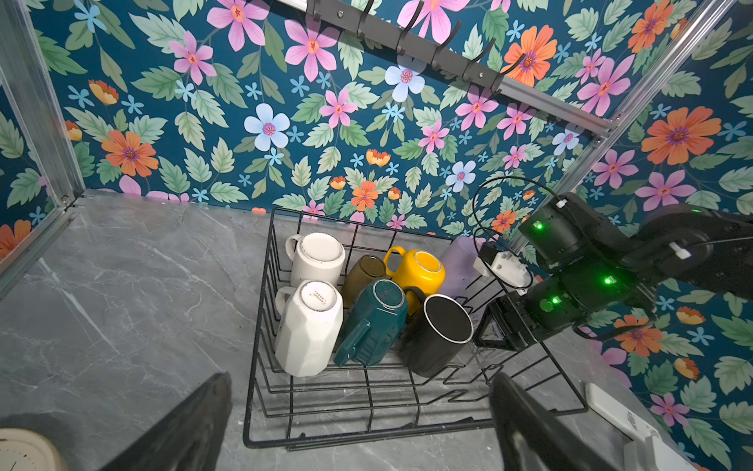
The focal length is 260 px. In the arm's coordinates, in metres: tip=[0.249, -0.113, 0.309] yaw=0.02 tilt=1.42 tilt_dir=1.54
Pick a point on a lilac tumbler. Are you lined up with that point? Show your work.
Lilac tumbler: at (458, 261)
Where the gripper would land, going straight down: below the image
Offset right in the image ≈ 0.249 m
Offset up in the image ≈ 0.325 m
Image right, in the arm's axes = (cos(yaw), sin(yaw)) = (cos(0.02), sin(0.02)) = (1.000, 0.020)
Image up, in the arm's axes = (-sin(yaw), cos(yaw)) = (-0.020, 1.000)
Move = offset right × image right + offset up × image up = 0.249 × (1.000, 0.020) + 0.325 × (-0.020, 1.000) = (0.242, 0.330) m
Target = tip + move = (0.249, -0.113) + (0.242, 0.330) = (0.491, 0.217) m
Distance to move = √(0.242² + 0.330²) = 0.409 m
Lined up (within 0.02 m)? 0.409 ≥ 0.02, so no
